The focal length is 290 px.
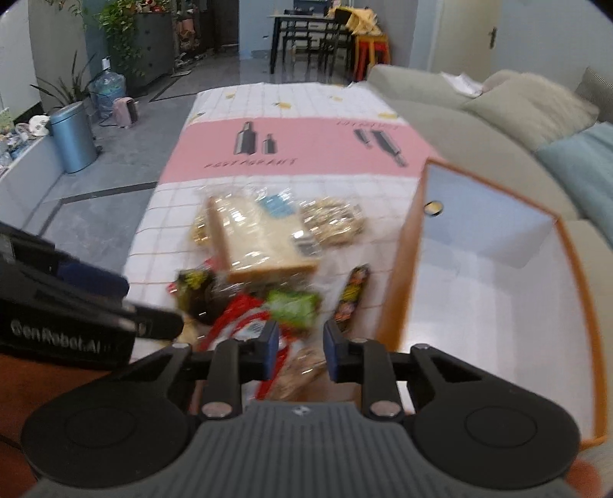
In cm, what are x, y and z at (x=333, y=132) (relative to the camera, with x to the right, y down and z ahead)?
(7.0, -28.8, 60.9)

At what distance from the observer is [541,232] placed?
0.956 ft

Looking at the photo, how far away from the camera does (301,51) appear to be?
3.647 metres

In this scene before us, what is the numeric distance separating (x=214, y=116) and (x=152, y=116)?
160.6 cm

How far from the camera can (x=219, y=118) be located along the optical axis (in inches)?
25.79

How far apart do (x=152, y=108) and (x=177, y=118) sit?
503 mm

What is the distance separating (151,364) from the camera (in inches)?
2.91

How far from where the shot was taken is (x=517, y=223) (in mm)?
305

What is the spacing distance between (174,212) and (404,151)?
48.2 centimetres

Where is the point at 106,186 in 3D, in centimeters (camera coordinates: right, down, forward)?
(-97.2, -35.6, 114.6)

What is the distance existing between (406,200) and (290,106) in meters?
0.487

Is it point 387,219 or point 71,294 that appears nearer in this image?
point 71,294

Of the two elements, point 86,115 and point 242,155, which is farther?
point 86,115

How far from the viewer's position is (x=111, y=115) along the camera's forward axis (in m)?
1.825

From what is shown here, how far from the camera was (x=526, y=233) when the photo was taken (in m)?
0.305

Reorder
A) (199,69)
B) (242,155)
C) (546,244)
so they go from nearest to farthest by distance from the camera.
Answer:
(546,244) → (242,155) → (199,69)

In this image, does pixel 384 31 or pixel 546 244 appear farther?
pixel 384 31

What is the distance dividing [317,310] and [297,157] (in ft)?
1.104

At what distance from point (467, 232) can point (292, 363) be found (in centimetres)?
29.9

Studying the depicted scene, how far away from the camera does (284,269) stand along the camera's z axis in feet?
0.938

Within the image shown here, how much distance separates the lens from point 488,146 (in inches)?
26.12

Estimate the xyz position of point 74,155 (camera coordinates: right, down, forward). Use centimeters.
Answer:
(-132.9, -60.0, 119.3)

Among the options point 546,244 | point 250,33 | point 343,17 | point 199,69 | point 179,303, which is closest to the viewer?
point 179,303
